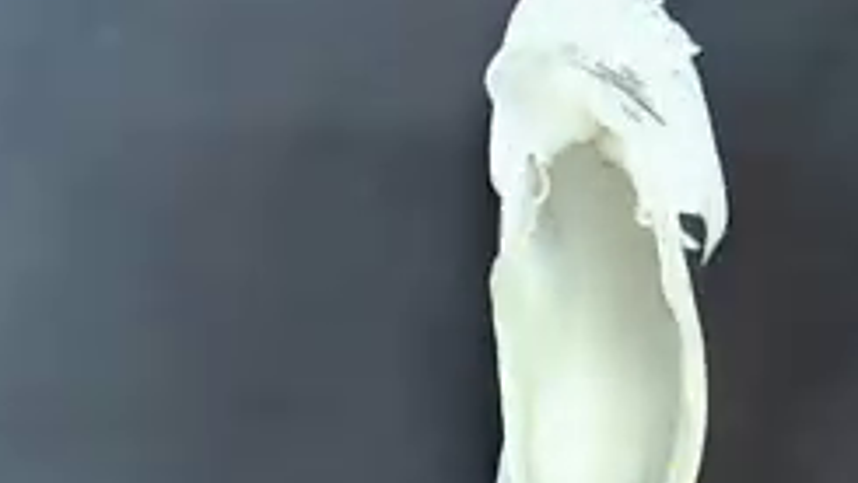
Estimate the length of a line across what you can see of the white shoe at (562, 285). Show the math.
Actual span ≈ 7.3 cm
Edges: (493, 287), (692, 282)
Span in pixels = √((692 − 493)² + (287 − 282)²) = 199 px
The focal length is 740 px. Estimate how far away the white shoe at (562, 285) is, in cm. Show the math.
Distance = focal length × actual span / span in pixels = 740 × 7.3 / 199 = 27.1 cm
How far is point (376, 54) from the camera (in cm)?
40.4
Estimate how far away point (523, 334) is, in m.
0.268
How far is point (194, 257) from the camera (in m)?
0.415
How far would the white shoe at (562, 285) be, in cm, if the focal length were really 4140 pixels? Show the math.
Distance = focal length × actual span / span in pixels = 4140 × 7.3 / 199 = 151.9 cm
